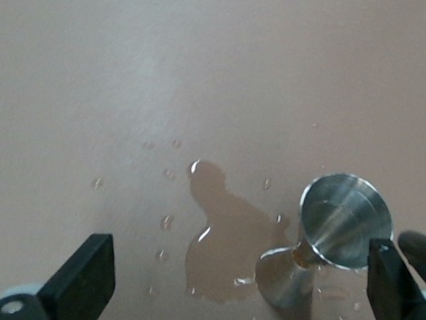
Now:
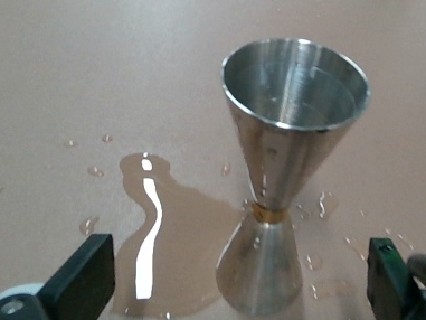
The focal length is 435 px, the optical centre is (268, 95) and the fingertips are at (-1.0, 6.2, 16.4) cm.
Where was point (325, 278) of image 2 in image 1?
[330, 284]
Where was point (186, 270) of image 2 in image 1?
[233, 266]
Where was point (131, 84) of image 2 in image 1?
[196, 88]
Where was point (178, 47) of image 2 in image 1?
[232, 47]
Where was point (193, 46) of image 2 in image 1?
[247, 48]
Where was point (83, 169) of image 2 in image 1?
[160, 171]
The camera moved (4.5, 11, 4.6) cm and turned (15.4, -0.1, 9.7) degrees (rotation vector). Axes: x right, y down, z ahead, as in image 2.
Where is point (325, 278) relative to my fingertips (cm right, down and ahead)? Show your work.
In image 1: (330, 284)
Lens distortion: small
Without the rotation = (330, 284) rotated by (-15.4, 0.1, -9.7) degrees = (389, 428)
Parallax in y = 428 - 278 = 150 px
Pixels from centre = 428 - 95 = 333 px
Depth = (focal length * move down - pixels from centre * move ahead) / parallax = (435 * 11 - 333 * 4.6) / 150 = (4785 - 1531.8) / 150 = 3253.2 / 150 = 21.7 cm
Right of the camera = (x - centre x) * depth / focal length = (325 - 268) * 21.7 / 435 = 2.8 cm
Down from the camera = (y - centre y) * depth / focal length = (278 - 95) * 21.7 / 435 = 9.1 cm
Offset = (right, down, depth) - fingertips = (2.8, 9.1, 21.7) - (-1.0, 6.2, 16.4) = (3.8, 2.9, 5.3) cm
Is that point where the fingertips would close? no
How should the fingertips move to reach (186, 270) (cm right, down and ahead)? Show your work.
In image 1: (233, 266)
Lens distortion: small
Without the rotation = (233, 266) rotated by (-15.4, 0.1, -9.7) degrees = (273, 425)
Parallax in y = 425 - 270 = 155 px
Pixels from centre = 425 - 95 = 330 px
Depth = (focal length * move down - pixels from centre * move ahead) / parallax = (435 * 11 - 330 * 4.6) / 155 = (4785 - 1518) / 155 = 3267 / 155 = 21.1 cm
Right of the camera = (x - centre x) * depth / focal length = (186 - 268) * 21.1 / 435 = -4.0 cm
Down from the camera = (y - centre y) * depth / focal length = (270 - 95) * 21.1 / 435 = 8.5 cm
Offset = (right, down, depth) - fingertips = (-4.0, 8.5, 21.1) - (-1.0, 6.2, 16.4) = (-3.0, 2.3, 4.7) cm
Is that point where the fingertips would close? no
